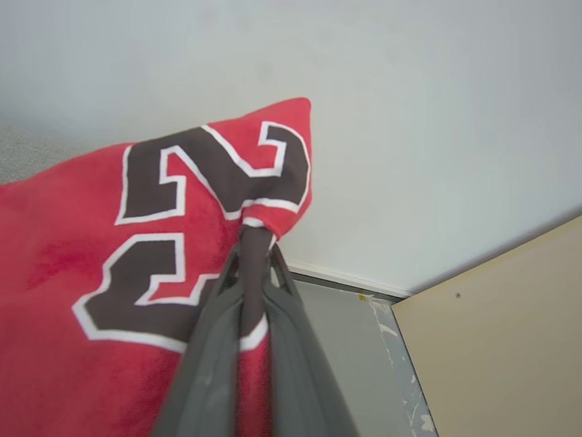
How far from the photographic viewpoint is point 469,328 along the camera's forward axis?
0.678 metres

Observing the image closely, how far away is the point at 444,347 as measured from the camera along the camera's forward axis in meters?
0.678

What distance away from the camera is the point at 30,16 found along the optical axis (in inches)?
10.72

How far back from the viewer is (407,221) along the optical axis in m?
0.618

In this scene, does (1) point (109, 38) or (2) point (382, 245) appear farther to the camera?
(2) point (382, 245)

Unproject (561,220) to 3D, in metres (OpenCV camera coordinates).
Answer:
(0.615, 0.006, 0.708)

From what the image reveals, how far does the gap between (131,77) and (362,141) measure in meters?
0.314

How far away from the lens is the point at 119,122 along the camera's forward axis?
0.368 metres

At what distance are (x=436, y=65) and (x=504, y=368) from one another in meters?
0.586

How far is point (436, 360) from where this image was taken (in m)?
0.657

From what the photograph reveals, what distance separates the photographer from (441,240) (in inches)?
27.21

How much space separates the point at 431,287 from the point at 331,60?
66.8cm

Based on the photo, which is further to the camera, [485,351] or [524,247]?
[524,247]

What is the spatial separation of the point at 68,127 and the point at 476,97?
538mm

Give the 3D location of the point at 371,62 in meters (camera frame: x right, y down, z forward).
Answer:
(0.095, -0.184, 0.373)

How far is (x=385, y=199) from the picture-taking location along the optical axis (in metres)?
0.557

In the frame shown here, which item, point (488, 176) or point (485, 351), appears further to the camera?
point (485, 351)

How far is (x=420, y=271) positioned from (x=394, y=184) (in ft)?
1.164

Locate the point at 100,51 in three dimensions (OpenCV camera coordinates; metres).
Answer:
(-0.203, -0.180, 0.309)

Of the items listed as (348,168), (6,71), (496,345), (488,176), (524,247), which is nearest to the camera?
(6,71)

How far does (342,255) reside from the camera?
0.675 m

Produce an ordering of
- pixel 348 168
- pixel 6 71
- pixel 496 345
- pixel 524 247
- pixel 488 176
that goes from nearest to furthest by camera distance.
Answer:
pixel 6 71 → pixel 348 168 → pixel 488 176 → pixel 496 345 → pixel 524 247

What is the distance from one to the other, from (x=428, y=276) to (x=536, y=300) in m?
0.227
